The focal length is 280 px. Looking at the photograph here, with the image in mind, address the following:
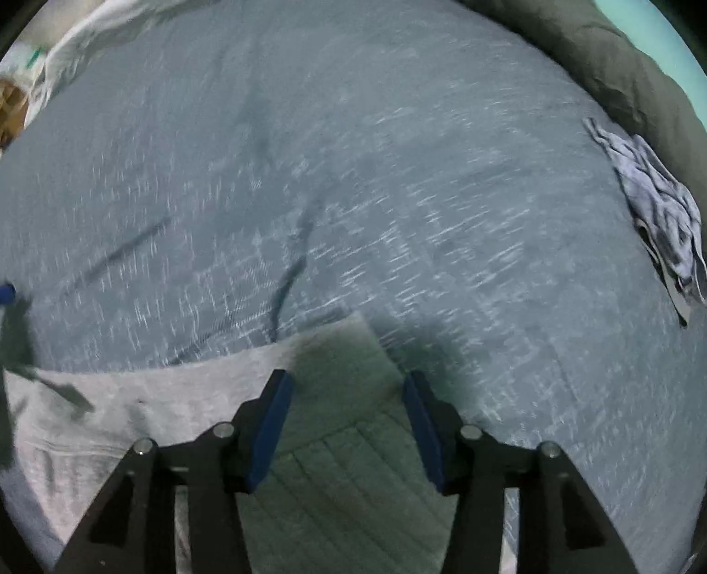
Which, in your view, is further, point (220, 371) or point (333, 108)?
point (333, 108)

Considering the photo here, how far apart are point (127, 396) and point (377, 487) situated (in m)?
0.136

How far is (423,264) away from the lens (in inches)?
5.76

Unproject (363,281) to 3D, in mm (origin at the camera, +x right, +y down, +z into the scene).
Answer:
(5, -3, 140)

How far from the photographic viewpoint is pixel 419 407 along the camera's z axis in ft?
0.301

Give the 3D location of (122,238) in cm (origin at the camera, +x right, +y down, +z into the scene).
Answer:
(-14.8, -3.4, 13.5)

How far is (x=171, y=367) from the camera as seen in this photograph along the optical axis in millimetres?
115

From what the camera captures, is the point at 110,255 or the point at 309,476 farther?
the point at 110,255

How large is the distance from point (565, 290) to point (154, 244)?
26.1 cm

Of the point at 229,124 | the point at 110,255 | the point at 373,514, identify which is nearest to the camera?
the point at 373,514

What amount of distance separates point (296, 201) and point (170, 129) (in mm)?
145

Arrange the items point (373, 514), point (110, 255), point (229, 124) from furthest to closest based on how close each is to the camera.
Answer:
point (229, 124), point (110, 255), point (373, 514)

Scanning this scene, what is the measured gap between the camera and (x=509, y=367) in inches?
5.15

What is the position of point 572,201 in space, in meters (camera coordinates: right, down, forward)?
(0.192, -0.079, 0.185)

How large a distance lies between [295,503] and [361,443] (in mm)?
44

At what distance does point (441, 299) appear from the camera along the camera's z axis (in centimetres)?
14.0

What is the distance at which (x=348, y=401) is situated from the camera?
0.390 ft

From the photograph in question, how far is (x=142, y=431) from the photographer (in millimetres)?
101

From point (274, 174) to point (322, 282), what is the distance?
0.253ft

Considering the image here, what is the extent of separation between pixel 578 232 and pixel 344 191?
0.189 m

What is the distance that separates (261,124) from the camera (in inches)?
6.88

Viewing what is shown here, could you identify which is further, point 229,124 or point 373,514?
point 229,124

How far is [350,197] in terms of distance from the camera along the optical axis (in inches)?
6.17
